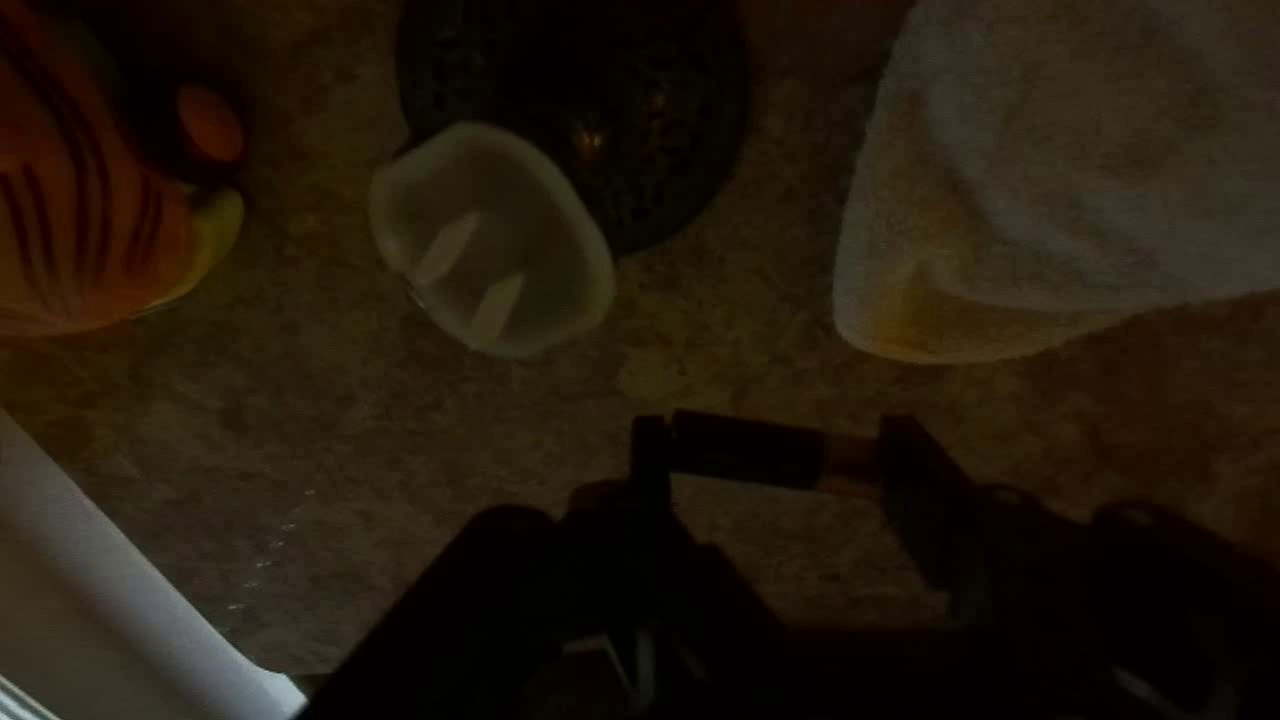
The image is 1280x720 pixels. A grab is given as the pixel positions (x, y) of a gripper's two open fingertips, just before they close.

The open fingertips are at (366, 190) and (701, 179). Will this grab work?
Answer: Yes

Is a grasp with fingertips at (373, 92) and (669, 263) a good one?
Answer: Yes

